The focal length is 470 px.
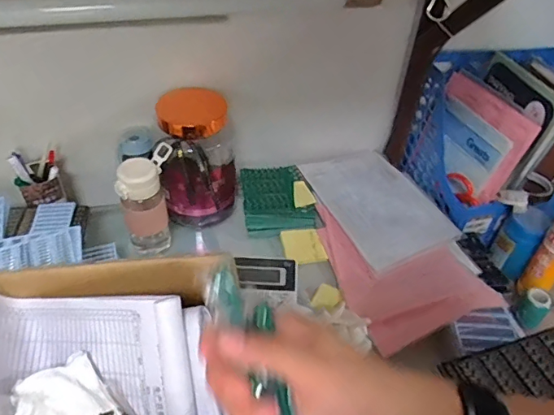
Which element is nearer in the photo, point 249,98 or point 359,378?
point 359,378

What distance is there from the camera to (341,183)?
38.74 inches

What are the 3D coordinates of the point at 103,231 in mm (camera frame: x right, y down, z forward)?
(-337, 46, 914)

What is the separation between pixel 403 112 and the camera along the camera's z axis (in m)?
1.008

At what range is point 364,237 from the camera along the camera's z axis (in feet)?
2.967

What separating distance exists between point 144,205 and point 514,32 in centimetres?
91.2

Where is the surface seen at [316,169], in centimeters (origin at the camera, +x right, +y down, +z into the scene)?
(8.5, -8.2, 100.6)

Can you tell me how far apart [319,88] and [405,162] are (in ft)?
0.858

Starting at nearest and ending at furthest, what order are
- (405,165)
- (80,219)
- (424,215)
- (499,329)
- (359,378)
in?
(359,378), (499,329), (80,219), (424,215), (405,165)

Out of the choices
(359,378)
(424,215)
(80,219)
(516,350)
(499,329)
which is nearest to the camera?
(359,378)

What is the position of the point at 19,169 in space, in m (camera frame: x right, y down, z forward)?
(-0.452, -0.067, 0.825)

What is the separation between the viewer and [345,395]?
0.278m

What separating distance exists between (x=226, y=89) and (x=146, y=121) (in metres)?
0.170

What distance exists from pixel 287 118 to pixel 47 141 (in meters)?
0.481

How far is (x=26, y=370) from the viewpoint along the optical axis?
0.494 meters

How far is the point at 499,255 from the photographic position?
941 mm

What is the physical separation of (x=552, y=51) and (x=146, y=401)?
3.485 ft

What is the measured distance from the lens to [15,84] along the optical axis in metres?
0.814

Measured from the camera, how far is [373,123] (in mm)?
1036

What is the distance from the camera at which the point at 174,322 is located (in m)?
0.441

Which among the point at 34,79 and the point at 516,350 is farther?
the point at 34,79

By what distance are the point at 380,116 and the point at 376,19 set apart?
219mm

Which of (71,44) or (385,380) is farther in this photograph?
(71,44)
